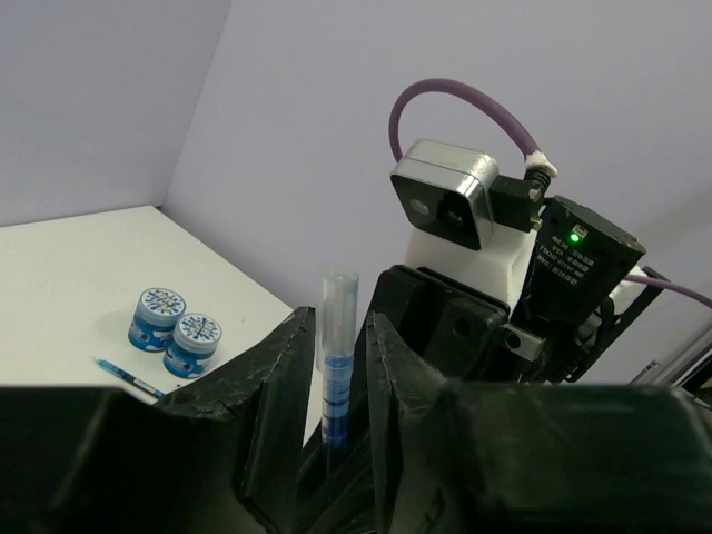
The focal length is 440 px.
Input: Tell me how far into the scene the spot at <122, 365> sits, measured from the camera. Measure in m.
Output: Approximately 0.583 meters
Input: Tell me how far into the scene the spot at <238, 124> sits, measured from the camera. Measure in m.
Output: Approximately 0.880 meters
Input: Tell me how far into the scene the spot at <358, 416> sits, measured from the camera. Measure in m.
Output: Approximately 0.183 meters
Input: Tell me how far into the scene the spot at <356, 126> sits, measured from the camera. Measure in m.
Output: Approximately 0.794 meters
